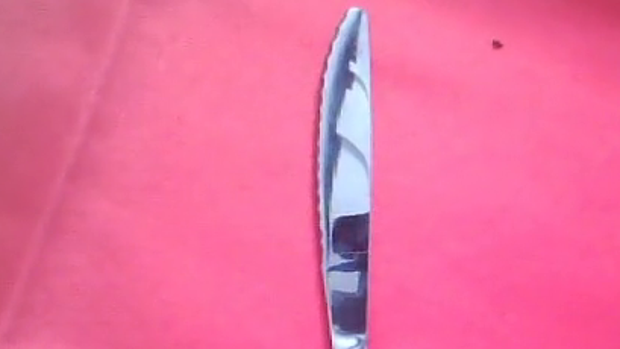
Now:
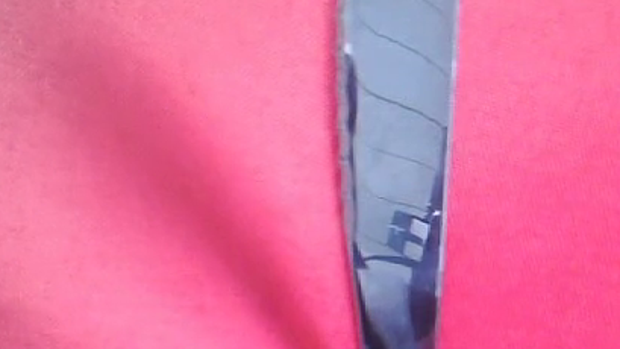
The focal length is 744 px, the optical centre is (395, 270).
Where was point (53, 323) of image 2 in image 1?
[147, 302]
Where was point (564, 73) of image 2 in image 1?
[419, 190]
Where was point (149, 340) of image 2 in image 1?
[197, 314]
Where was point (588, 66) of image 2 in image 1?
[431, 188]
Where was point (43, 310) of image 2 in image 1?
[143, 294]
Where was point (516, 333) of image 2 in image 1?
[392, 320]
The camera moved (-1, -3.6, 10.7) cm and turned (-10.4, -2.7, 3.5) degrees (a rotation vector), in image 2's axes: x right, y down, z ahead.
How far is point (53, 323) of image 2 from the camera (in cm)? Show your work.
Match in image 1: (147, 302)
Lens distortion: small
With the camera's turn undone = (147, 302) rotated by (10.4, 2.7, -3.5) degrees = (182, 181)
Disparity in y = 181 − 323 = -142 px
Pixels from centre = 181 − 270 = -89 px
Depth = (focal length × move down − pixels from centre × move ahead) / disparity = (744 × (-3.6) − (-89) × 10.7) / (-142) = (-2678.4 − (-952.3)) / (-142) = -1726.1 / (-142) = 12.2 cm
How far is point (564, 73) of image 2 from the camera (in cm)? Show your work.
Match in image 1: (419, 190)
Lens distortion: small
With the camera's turn undone = (419, 190) rotated by (10.4, 2.7, -3.5) degrees = (446, 46)
Disparity in x = 446 − 564 = -118 px
Pixels from centre = 446 − 395 = 51 px
Depth = (focal length × move right − pixels from centre × move ahead) / disparity = (744 × (-1) − 51 × 10.7) / (-118) = (-744 − 545.7) / (-118) = -1289.7 / (-118) = 10.9 cm
